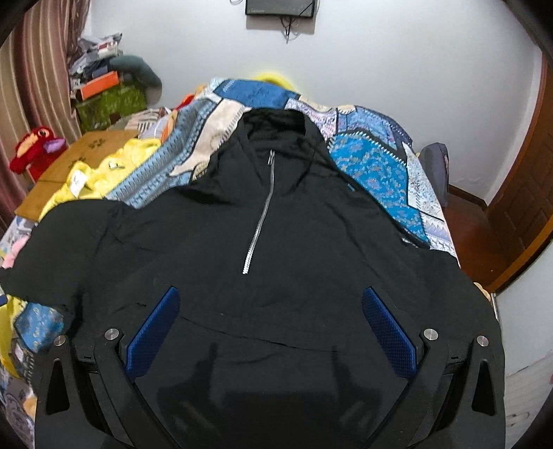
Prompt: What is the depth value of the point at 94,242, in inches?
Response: I'd say 9.8 in.

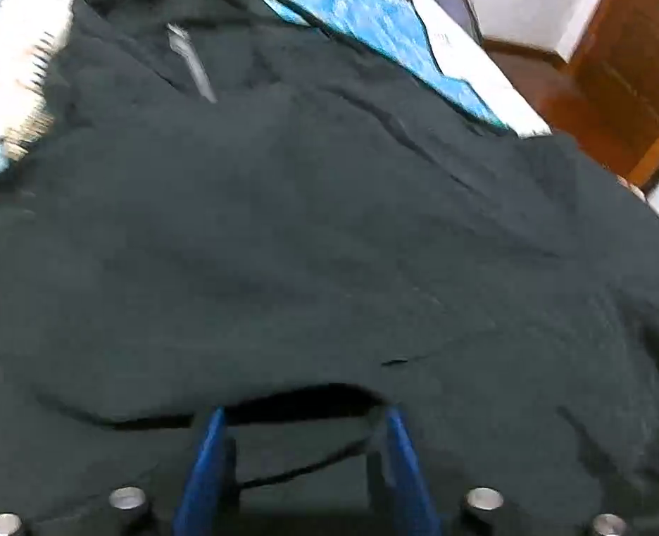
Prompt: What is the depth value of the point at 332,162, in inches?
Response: I'd say 9.7 in.

